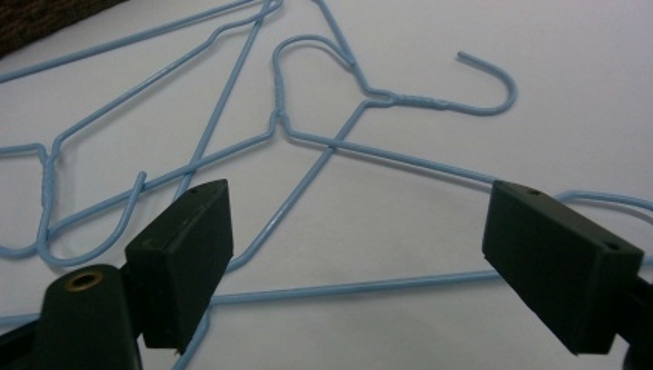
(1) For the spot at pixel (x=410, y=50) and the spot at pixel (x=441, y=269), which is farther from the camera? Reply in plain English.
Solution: The spot at pixel (x=410, y=50) is the farther one.
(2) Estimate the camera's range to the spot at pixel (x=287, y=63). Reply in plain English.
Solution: The spot at pixel (x=287, y=63) sits about 257 mm away.
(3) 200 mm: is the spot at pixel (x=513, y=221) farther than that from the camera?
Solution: No
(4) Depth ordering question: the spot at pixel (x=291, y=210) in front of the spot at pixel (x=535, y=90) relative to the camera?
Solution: Yes
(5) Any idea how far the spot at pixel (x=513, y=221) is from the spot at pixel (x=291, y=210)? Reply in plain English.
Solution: Somewhere around 121 mm.
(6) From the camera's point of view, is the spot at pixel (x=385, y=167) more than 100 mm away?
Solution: Yes
